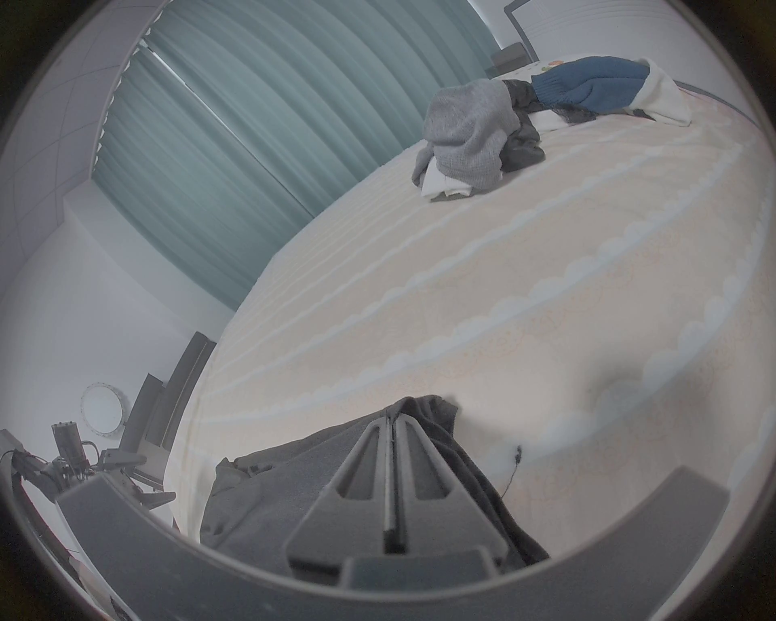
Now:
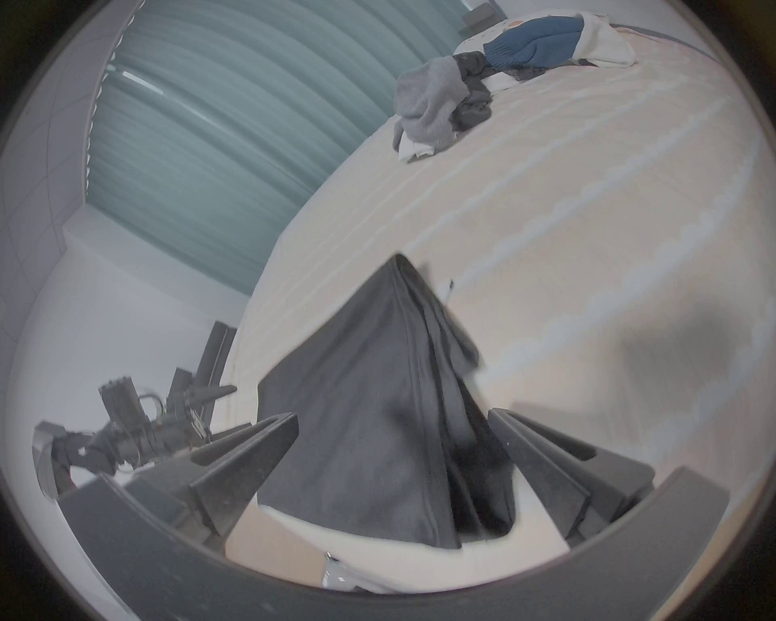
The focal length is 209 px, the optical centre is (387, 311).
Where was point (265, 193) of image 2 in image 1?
[266, 208]
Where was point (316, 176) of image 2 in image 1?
[320, 199]
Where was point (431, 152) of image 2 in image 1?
[466, 192]
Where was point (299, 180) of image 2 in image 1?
[302, 200]
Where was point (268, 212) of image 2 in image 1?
[266, 229]
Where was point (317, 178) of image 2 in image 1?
[321, 201]
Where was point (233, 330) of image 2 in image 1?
[211, 346]
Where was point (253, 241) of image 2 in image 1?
[247, 256]
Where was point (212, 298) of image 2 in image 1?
[197, 306]
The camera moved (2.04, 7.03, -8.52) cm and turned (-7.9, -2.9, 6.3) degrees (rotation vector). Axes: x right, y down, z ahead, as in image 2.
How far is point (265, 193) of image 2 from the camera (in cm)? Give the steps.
Match in image 1: (266, 208)
Lens distortion: too large to triangulate
Depth: about 137.1 cm
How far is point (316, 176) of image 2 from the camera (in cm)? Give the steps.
Match in image 1: (320, 199)
Lens distortion: too large to triangulate
Depth: about 133.0 cm
